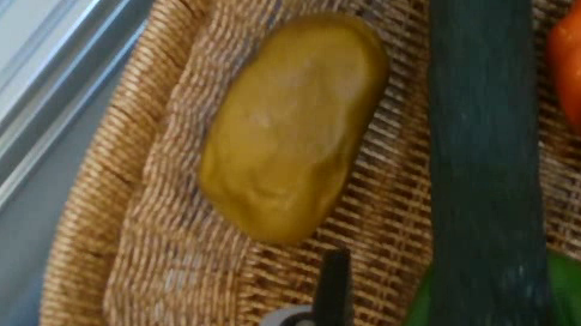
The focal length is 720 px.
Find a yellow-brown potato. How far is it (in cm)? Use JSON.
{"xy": [295, 114], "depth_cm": 26.2}
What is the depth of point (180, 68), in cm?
27.6
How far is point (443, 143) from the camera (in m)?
0.229
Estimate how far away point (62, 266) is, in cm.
24.5
